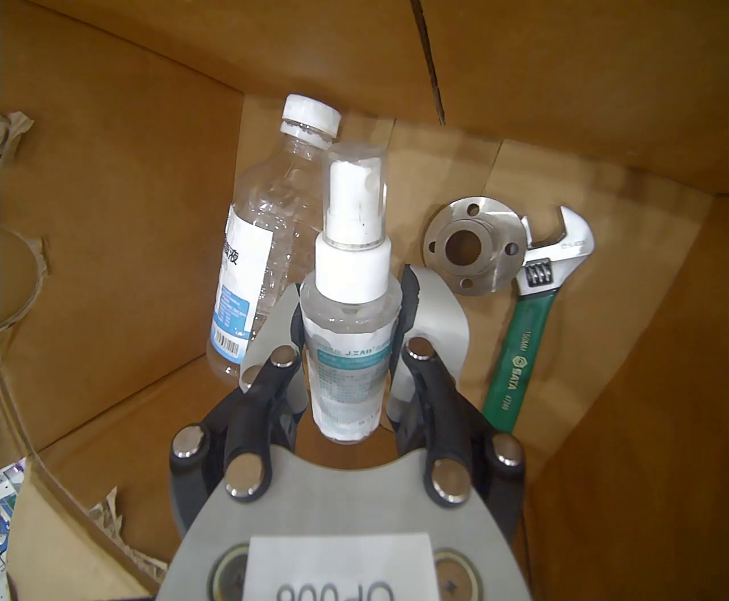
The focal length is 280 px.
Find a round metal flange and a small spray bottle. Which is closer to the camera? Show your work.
Round metal flange: pixel (472, 246), depth ≈ 16.3 cm
Small spray bottle: pixel (348, 319), depth ≈ 9.5 cm
Comparison: 9.5 < 16.3
Closer to the camera: small spray bottle
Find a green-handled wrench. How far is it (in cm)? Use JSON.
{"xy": [527, 330], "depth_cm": 15.9}
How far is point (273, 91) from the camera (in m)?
0.17
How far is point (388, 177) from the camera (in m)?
0.17
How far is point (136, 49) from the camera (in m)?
0.12
